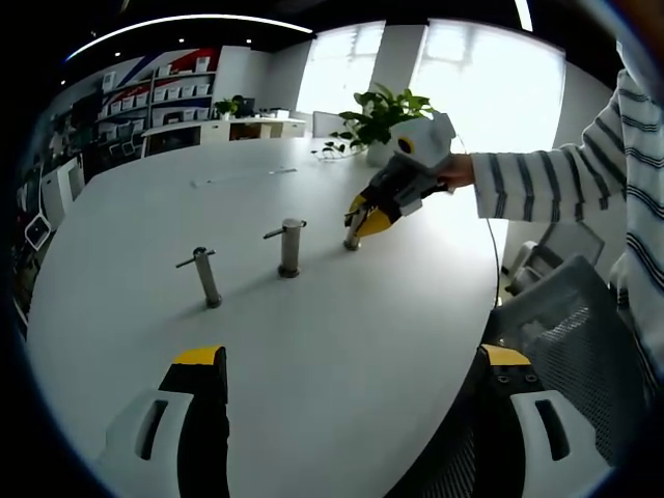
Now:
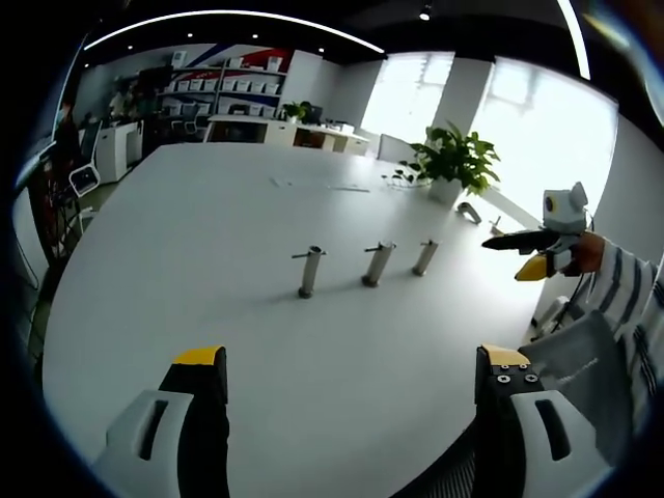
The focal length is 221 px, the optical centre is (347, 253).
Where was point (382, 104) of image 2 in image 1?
[315, 83]
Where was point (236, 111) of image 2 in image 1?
[170, 120]
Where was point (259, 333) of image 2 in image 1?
[175, 354]
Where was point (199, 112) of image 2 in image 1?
[135, 130]
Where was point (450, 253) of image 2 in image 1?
hidden
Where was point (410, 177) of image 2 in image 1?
[341, 147]
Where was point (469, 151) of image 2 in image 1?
[403, 110]
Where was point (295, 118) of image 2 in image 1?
[227, 114]
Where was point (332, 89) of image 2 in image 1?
[263, 78]
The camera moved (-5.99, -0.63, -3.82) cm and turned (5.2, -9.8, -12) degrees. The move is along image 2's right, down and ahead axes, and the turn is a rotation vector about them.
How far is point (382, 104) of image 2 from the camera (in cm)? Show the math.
In image 1: (315, 83)
Lens distortion: too large to triangulate
Depth ≈ 332.2 cm
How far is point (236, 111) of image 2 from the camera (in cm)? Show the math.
In image 1: (170, 120)
Lens distortion: too large to triangulate
Depth ≈ 351.6 cm
